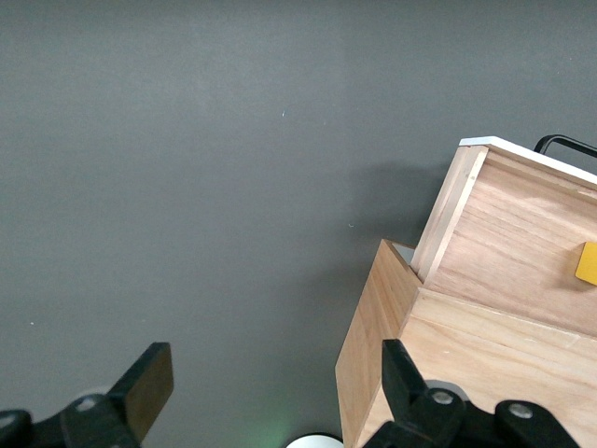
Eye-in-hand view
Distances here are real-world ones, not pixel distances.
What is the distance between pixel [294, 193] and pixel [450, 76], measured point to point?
~29.2 cm
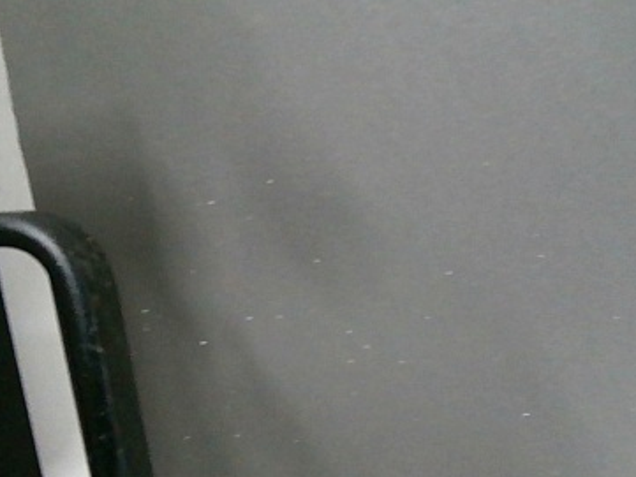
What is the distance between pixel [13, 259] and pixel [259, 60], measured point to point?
~14.9 cm
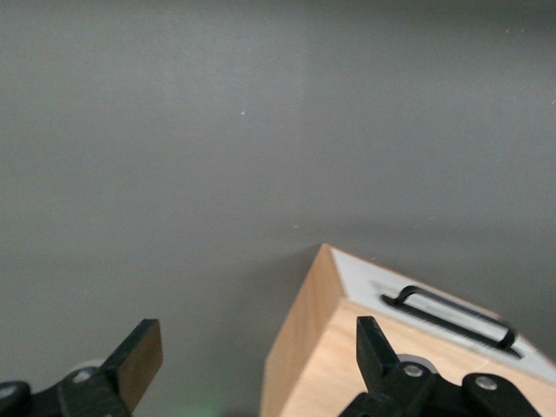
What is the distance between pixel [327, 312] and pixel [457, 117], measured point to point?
~37.4 cm
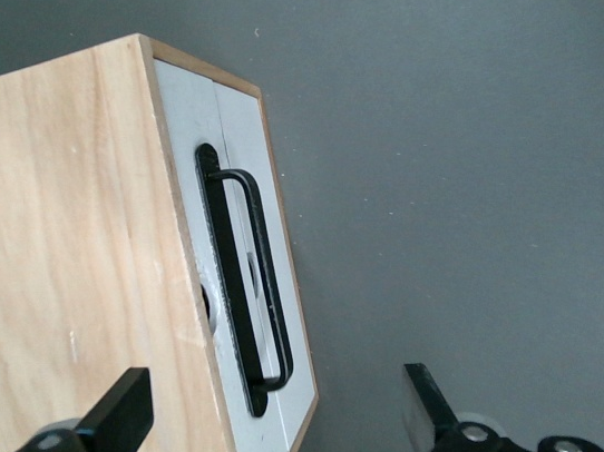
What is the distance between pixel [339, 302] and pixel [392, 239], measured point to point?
~9.0 cm
